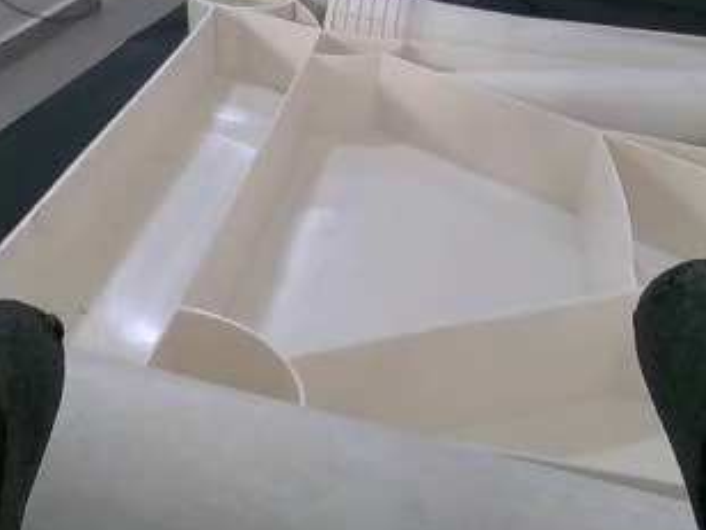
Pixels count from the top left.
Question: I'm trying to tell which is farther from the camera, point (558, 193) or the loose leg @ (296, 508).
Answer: Point (558, 193).

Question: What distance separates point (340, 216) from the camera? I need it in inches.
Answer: 12in.

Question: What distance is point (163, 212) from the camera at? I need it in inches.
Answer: 12in.

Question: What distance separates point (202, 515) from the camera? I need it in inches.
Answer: 6in.

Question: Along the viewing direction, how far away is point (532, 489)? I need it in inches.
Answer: 6in.

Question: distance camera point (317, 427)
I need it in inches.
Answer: 6in.

